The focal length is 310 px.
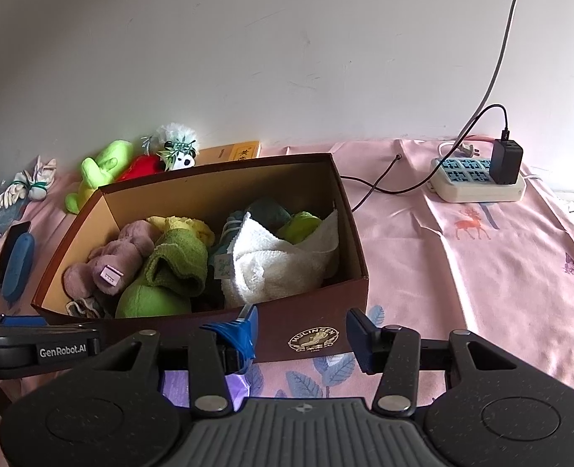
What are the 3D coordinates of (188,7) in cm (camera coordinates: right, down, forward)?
(-18.9, -41.7, 44.5)

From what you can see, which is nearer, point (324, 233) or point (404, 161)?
point (324, 233)

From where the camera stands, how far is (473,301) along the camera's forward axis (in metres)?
0.305

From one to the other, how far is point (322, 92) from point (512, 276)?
0.462 m

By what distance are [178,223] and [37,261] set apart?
0.342 metres

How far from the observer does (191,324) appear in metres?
0.211

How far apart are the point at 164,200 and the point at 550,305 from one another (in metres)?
0.520

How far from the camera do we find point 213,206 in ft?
1.337

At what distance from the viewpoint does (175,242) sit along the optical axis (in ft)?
0.971

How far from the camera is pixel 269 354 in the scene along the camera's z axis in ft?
0.883

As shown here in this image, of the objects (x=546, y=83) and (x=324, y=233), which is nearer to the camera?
(x=324, y=233)

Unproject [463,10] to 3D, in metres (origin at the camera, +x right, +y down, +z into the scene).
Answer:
(0.333, -0.436, 0.417)

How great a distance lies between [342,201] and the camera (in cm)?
29.4

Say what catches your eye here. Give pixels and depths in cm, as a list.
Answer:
- small panda toy (178, 148): 56.2 cm
- brown cardboard box (305, 320): 22.9 cm
- white towel (272, 257): 26.0 cm
- mauve plush (113, 257): 28.8 cm
- lime plush (100, 169): 52.4 cm

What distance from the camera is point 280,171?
1.249 feet

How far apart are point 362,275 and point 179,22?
556 mm

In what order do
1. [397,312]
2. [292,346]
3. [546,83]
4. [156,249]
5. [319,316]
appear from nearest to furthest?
[319,316] < [292,346] < [156,249] < [397,312] < [546,83]

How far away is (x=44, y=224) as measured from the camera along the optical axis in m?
0.523
